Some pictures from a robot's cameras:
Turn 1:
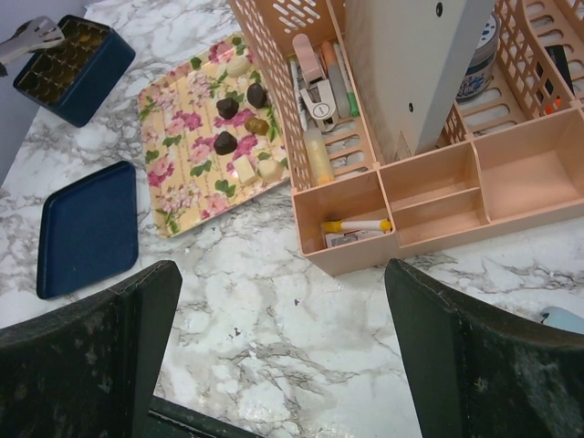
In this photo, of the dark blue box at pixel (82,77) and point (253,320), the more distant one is the dark blue box at pixel (82,77).
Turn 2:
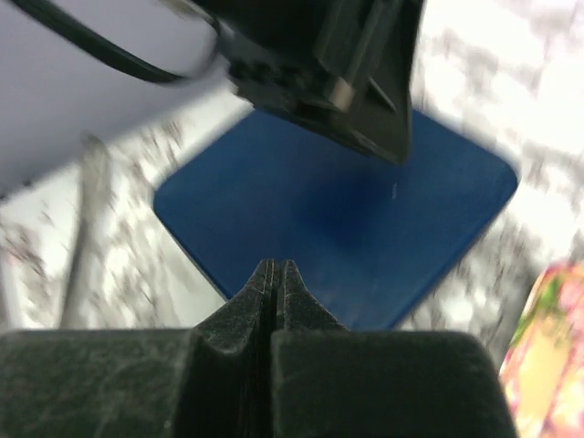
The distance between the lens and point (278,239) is 22 centimeters.
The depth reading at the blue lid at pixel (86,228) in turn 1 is 55 centimeters.
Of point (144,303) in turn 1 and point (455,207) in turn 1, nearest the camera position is point (144,303) in turn 1.
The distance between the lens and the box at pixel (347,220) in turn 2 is 22 centimeters.
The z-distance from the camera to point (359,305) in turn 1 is 37 centimeters.
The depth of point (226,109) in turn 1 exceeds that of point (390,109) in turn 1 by 16 centimeters.
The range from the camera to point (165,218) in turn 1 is 50 centimeters.
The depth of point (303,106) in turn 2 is 15 centimeters.
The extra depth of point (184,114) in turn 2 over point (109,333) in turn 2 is 34 centimeters.
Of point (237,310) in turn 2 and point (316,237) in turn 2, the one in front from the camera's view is point (237,310) in turn 2.
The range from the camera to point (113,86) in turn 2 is 36 centimeters.
